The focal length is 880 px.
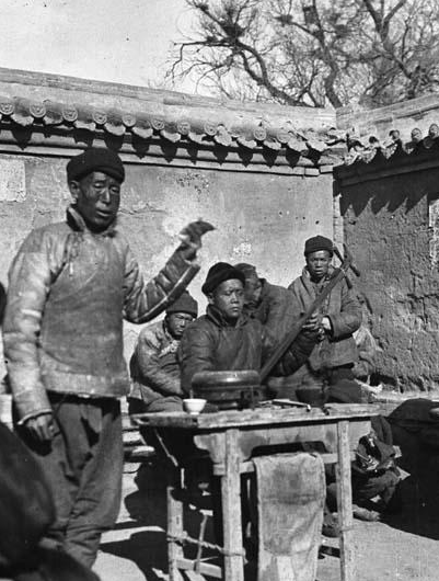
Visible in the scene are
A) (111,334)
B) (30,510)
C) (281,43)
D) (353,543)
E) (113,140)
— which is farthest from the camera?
(281,43)

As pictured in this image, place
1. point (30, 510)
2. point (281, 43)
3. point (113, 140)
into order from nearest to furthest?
point (30, 510) < point (113, 140) < point (281, 43)

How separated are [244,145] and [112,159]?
4357 millimetres

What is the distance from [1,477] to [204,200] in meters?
5.90

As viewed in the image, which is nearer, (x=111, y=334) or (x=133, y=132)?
(x=111, y=334)

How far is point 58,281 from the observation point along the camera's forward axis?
3.87 m

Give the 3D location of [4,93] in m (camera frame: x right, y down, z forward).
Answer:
(-1.85, -1.70, 7.51)

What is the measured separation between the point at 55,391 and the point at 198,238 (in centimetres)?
101

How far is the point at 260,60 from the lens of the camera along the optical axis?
1928 centimetres

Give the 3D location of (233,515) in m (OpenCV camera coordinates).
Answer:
(0.07, 1.12, 4.39)

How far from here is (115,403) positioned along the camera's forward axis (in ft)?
13.1

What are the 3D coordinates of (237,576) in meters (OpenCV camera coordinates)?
(0.09, 1.42, 4.38)

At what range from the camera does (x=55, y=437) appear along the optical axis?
380 cm

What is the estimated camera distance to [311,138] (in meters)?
8.68

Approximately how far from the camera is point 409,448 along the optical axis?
7.31 m

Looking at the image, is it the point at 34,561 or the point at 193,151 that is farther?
the point at 193,151

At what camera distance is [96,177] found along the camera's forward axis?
3.95m

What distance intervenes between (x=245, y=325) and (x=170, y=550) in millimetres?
1448

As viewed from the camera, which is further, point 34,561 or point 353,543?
point 353,543

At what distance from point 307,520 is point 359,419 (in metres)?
0.66

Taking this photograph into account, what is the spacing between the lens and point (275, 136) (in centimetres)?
844

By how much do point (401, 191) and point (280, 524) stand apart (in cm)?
442

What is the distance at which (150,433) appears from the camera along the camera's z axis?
15.6ft
